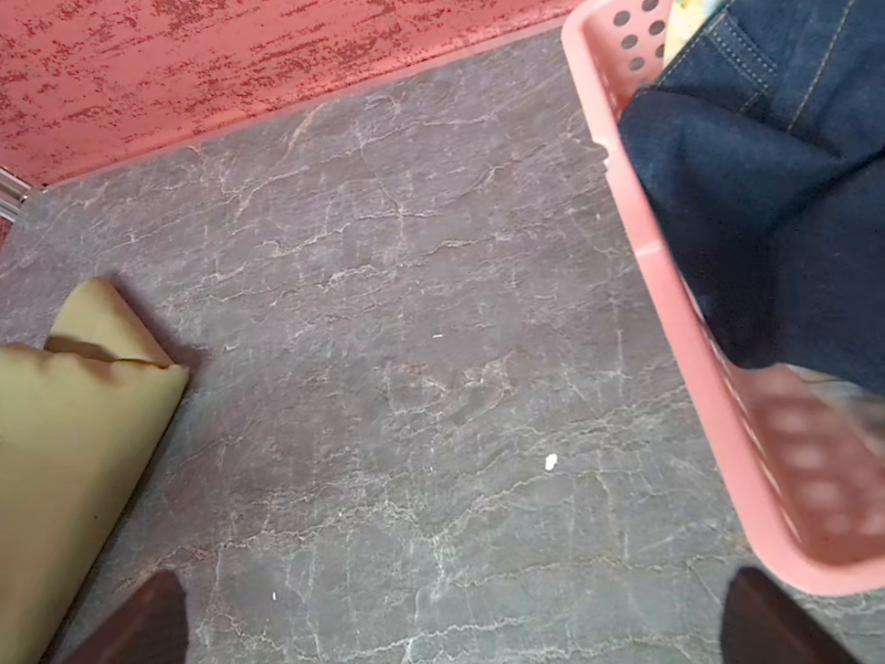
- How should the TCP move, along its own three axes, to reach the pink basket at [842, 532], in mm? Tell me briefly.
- It's 151 mm right, 103 mm down and 105 mm forward.
